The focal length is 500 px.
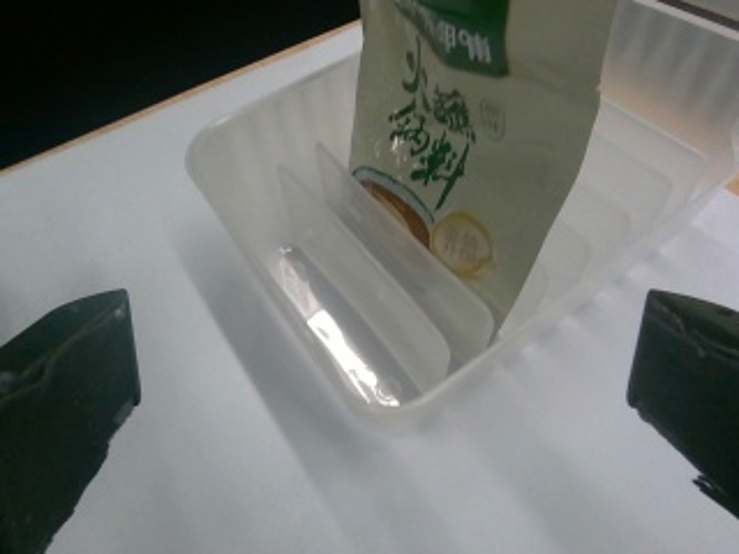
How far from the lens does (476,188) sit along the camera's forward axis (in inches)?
7.35

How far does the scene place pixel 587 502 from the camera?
0.682 feet

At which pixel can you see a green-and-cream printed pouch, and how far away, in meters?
(467, 128), 0.184 meters

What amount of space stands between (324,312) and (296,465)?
0.257 ft

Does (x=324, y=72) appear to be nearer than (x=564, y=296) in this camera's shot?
No

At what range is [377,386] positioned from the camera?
24.1cm

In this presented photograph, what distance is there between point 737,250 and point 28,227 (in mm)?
422

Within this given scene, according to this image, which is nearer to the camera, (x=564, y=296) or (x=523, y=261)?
(x=523, y=261)

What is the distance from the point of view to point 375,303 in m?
0.24

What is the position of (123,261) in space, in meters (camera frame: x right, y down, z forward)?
(-0.150, -0.009, 0.296)

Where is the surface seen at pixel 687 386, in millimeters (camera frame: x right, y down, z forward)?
(46, 16, 76)

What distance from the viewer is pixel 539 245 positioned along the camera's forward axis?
0.576 feet

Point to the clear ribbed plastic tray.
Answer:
[682, 128]

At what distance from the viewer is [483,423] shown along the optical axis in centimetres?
22.8

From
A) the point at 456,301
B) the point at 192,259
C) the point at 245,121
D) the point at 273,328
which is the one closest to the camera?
the point at 456,301

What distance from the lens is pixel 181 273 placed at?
0.29m

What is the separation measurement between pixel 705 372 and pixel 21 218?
382 millimetres

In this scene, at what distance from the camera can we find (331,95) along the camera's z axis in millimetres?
244

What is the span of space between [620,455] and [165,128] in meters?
0.35
